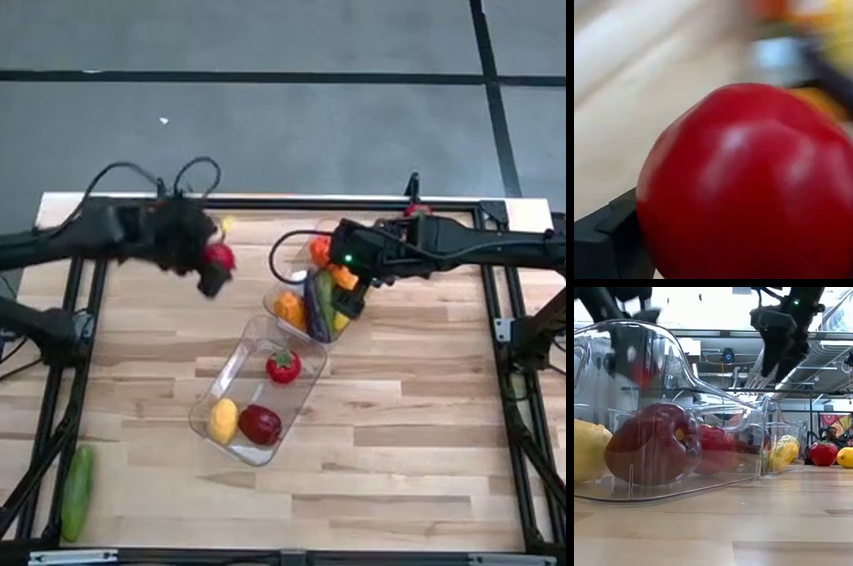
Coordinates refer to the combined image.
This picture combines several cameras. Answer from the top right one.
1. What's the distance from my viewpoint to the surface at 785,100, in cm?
6.9 cm
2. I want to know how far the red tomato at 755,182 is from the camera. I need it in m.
0.058 m
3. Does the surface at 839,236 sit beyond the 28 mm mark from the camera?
yes
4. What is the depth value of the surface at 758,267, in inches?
2.4 in
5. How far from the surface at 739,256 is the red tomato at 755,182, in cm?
1.9 cm
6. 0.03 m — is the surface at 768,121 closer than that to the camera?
no
